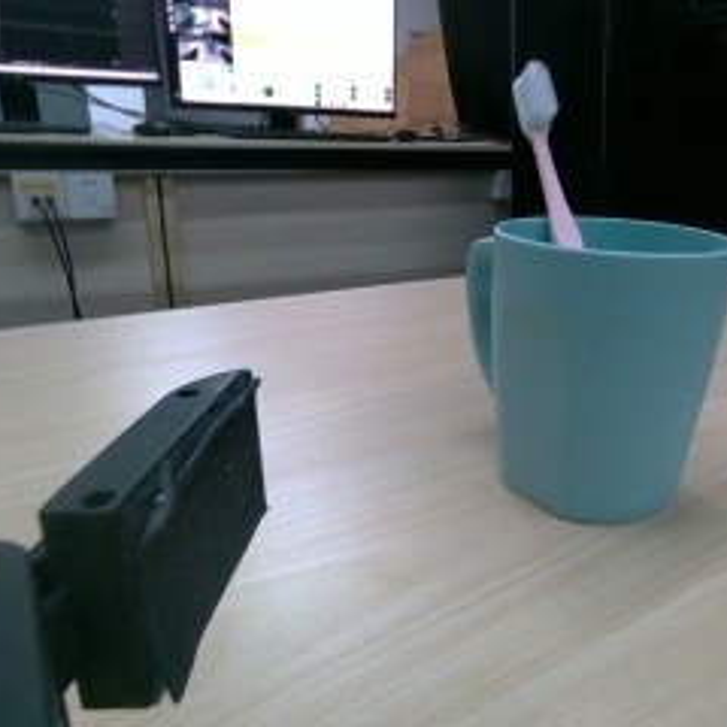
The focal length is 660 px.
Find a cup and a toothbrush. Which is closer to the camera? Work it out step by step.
Cup: at (598, 316), depth ≈ 20.7 cm
Toothbrush: at (531, 89), depth ≈ 27.5 cm
Comparison: 20.7 < 27.5
Closer: cup
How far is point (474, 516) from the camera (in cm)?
24.3
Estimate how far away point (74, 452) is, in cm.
27.9
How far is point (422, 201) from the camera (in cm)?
171.0
